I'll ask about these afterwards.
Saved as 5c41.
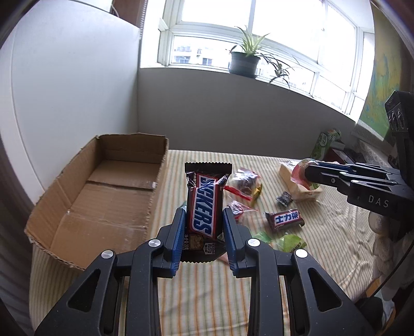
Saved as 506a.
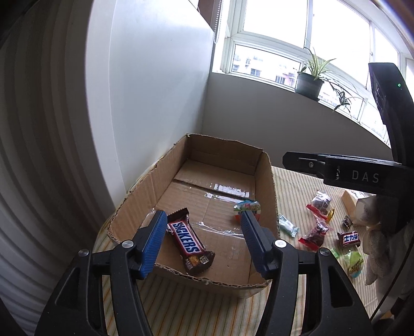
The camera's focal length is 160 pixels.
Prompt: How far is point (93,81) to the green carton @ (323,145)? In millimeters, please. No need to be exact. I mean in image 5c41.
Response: 1179 mm

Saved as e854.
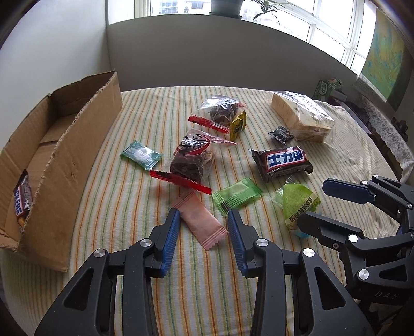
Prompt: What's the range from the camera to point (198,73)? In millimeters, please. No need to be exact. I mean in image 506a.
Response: 475 mm

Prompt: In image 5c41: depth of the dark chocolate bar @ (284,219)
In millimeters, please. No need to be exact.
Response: 228 mm

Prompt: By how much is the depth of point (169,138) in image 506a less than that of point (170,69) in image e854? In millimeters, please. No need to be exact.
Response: 190 mm

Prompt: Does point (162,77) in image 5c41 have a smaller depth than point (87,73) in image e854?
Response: no

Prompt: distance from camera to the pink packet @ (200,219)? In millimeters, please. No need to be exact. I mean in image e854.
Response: 120 mm

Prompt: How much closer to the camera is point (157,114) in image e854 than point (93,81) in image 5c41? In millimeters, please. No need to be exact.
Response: 75 mm

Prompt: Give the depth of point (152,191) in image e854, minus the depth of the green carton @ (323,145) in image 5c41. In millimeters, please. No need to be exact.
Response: -675 mm

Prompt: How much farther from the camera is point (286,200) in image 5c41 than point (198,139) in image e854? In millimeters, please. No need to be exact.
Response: 141 mm

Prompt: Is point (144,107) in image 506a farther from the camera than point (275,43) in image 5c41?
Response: no

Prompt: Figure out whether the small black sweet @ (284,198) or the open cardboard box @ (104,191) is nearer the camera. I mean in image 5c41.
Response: the open cardboard box

